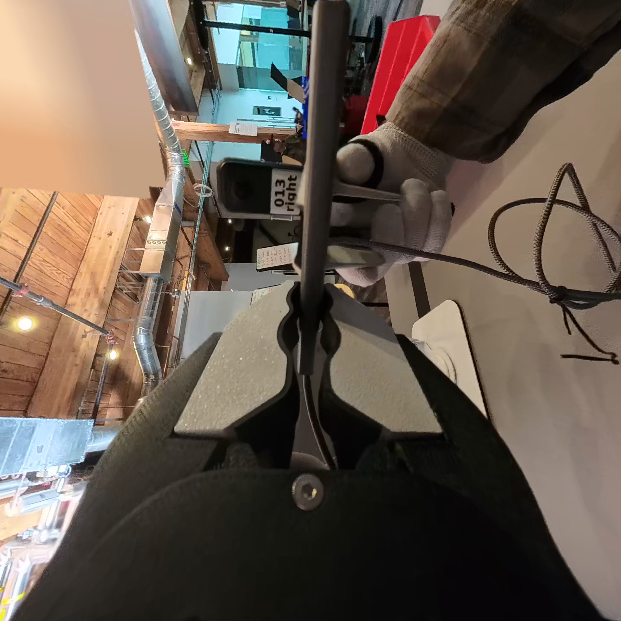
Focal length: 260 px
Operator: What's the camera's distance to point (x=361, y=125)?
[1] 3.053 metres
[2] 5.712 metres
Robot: 1
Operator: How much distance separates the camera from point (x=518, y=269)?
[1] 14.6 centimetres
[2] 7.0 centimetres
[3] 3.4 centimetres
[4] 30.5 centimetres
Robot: 4
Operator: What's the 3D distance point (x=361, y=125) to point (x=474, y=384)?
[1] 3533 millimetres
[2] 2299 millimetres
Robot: 1
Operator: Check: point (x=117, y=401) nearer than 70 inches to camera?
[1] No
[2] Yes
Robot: 1
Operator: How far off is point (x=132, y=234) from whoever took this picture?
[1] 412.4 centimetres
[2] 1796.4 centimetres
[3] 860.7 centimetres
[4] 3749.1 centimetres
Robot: 1
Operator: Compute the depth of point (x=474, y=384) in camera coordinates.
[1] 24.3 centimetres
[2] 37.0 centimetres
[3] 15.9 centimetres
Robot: 2
